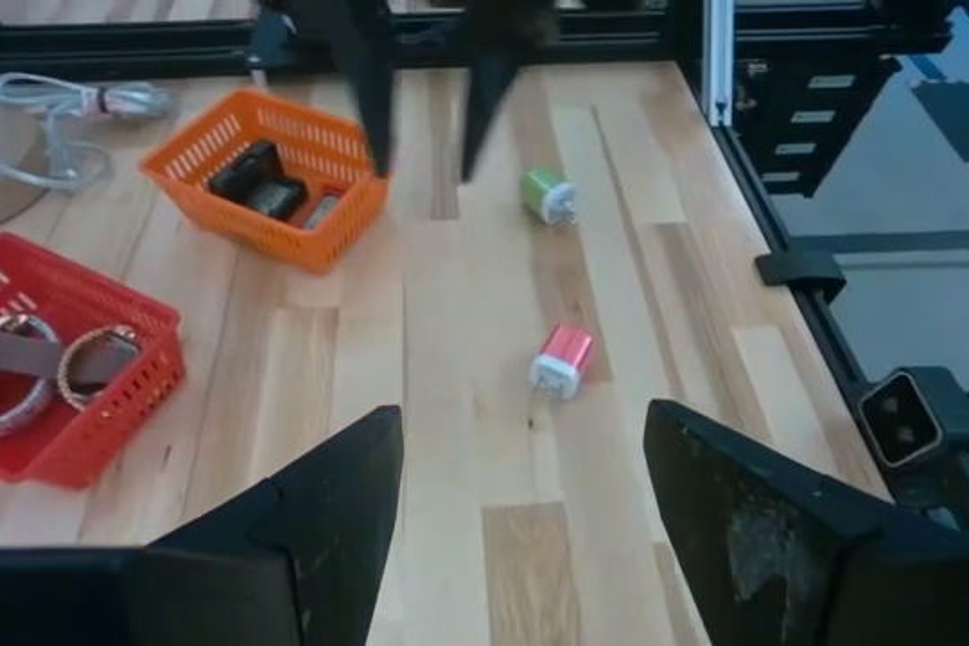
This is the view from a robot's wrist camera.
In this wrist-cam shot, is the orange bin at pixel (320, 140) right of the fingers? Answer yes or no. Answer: No
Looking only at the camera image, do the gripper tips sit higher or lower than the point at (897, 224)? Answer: Lower
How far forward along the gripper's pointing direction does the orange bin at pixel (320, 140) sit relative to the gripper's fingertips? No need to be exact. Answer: 0.38 metres
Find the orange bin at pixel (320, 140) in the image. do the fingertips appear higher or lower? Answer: Lower
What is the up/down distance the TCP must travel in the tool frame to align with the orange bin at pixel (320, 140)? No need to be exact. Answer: Up 0.04 metres
